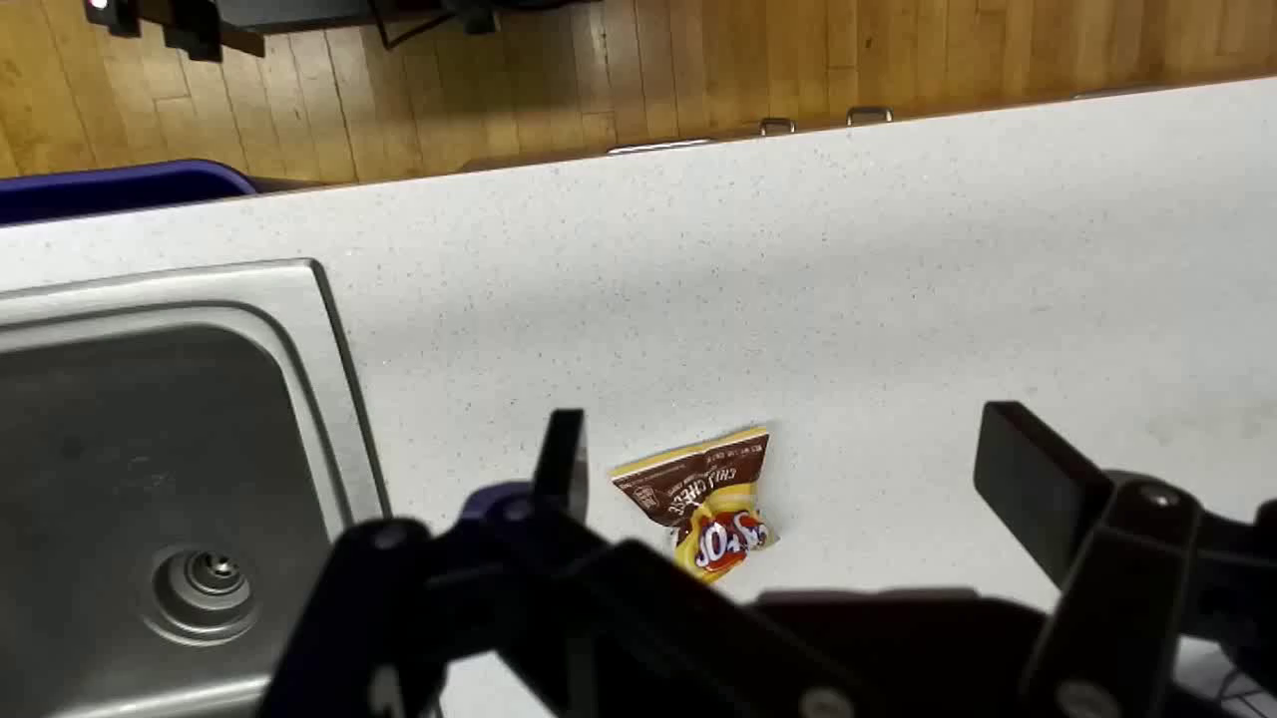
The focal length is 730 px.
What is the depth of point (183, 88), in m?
1.23
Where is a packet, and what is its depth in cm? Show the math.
Position in the image: (689, 485)
Opposite edges: (686, 446), (726, 572)
Span in the image = sqrt((726 - 686)**2 + (572 - 446)**2) = 132 px
Real span ~ 10.3 cm
Depth = focal length * real span / span in the image = 730 * 10.3 / 132 = 57.0 cm
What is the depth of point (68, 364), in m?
0.61
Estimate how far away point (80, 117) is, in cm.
121.8
